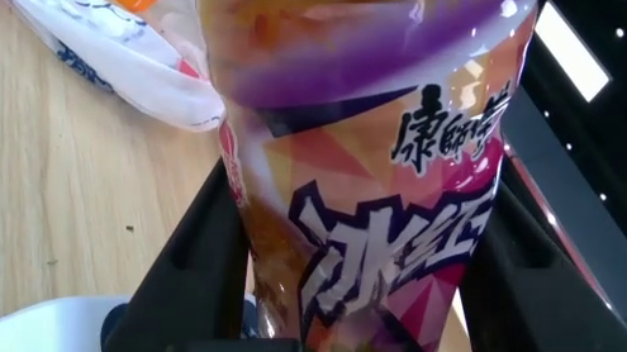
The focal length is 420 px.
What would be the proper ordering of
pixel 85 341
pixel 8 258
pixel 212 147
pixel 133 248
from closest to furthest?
pixel 85 341
pixel 8 258
pixel 133 248
pixel 212 147

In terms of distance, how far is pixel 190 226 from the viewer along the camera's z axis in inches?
3.56

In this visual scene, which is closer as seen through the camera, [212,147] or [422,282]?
[422,282]

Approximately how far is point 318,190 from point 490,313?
4.2cm

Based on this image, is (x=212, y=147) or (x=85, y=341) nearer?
(x=85, y=341)

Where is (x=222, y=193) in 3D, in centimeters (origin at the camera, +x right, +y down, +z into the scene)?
(-2.2, 0.4, 10.0)

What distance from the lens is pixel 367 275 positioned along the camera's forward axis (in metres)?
0.08

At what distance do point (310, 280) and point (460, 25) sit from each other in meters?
0.05

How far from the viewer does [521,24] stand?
64 mm

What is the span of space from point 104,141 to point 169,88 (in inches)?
2.25

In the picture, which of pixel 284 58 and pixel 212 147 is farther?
pixel 212 147

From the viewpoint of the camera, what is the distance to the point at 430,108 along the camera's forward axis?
66 mm

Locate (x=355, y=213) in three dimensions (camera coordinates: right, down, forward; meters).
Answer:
(0.007, 0.007, 0.074)

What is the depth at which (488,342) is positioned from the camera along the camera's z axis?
0.08 meters

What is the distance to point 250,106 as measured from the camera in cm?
7.0

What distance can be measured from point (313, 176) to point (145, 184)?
255 mm

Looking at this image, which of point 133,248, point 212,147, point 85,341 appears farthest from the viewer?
point 212,147

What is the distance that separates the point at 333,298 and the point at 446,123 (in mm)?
41

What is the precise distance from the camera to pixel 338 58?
2.39 inches

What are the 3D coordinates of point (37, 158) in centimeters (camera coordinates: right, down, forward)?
(-14.0, -0.9, 21.2)

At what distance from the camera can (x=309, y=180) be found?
72mm

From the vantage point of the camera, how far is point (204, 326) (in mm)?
70

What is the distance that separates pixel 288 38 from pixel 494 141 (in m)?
0.04
